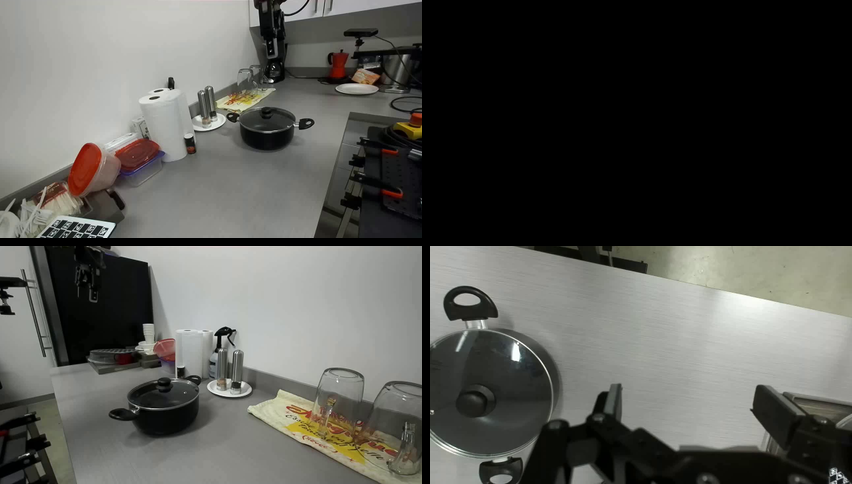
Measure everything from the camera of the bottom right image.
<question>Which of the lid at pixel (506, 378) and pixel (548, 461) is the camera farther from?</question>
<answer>The lid at pixel (506, 378) is further away.</answer>
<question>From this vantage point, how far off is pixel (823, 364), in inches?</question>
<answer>Roughly 25.0 in from the viewpoint.</answer>
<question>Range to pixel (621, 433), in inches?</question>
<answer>I'd estimate 4.0 in.</answer>
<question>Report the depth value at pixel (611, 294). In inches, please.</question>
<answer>Estimated at 21.2 in.</answer>
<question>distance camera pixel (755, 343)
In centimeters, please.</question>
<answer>About 60.1 cm.</answer>
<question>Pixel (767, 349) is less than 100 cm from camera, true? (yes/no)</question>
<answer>Yes.</answer>
